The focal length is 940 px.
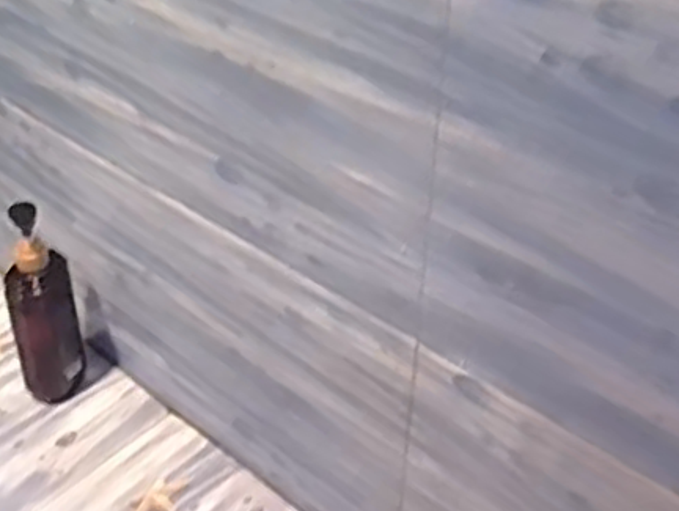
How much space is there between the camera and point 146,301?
3.108 feet

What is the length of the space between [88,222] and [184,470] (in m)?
0.27

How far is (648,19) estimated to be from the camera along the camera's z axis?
456 millimetres

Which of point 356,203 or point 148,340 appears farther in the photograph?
point 148,340

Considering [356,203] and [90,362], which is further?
[90,362]

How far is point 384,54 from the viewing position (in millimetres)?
580

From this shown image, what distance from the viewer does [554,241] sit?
558 mm

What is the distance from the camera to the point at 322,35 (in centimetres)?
60.2

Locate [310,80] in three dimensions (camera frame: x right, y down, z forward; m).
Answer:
(-0.020, -0.118, 0.630)

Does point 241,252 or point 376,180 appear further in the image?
point 241,252

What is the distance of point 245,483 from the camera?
0.94 m

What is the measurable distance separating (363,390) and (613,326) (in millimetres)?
260

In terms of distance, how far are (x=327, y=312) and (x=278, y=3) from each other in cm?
24.8

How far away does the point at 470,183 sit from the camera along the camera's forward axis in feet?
1.90

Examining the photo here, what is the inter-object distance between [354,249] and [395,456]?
0.19 metres

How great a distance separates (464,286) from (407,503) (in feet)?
0.81

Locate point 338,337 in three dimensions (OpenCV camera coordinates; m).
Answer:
(-0.001, 0.065, 0.751)

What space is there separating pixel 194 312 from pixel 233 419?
0.12 meters

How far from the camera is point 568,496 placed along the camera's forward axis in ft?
2.17

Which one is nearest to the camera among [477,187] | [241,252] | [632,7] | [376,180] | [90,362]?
[632,7]

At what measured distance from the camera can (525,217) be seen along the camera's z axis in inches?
22.26

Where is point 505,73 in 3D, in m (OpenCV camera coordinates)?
(0.091, -0.101, 0.523)

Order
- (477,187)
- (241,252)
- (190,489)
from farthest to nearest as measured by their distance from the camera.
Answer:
1. (190,489)
2. (241,252)
3. (477,187)
